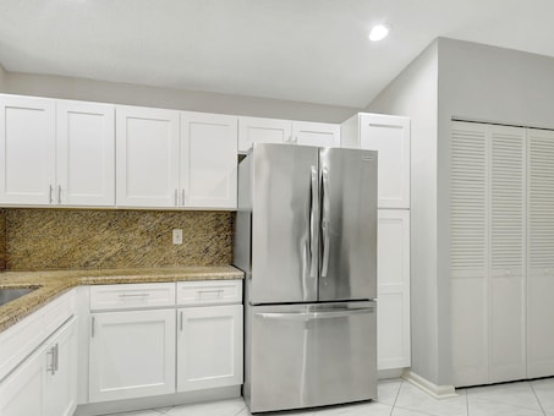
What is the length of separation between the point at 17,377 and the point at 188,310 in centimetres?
118

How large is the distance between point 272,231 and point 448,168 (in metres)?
1.46

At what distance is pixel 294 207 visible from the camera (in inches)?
94.7

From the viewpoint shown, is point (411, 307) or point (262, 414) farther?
point (411, 307)

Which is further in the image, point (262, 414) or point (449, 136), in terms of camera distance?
point (449, 136)

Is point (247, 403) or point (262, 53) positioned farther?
point (262, 53)

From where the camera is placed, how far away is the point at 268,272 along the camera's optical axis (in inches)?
92.2

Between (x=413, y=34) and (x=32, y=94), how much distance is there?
9.82 ft

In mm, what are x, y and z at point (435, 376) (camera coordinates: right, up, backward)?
(1176, -1259, -2645)

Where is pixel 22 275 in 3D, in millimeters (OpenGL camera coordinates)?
(-1765, -471, -2290)

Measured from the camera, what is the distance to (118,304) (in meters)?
2.24

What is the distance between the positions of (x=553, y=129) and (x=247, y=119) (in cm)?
258

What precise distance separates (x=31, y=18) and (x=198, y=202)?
5.34 feet

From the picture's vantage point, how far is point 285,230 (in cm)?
239

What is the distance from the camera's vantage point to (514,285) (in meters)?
2.98

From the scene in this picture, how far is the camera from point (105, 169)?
2571 mm

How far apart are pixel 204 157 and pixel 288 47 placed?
3.49ft

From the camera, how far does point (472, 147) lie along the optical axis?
9.52 ft

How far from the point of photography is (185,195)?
9.00 ft

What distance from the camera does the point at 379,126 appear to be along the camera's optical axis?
294 cm

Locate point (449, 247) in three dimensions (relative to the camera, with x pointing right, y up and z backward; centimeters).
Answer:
(130, -31, -276)
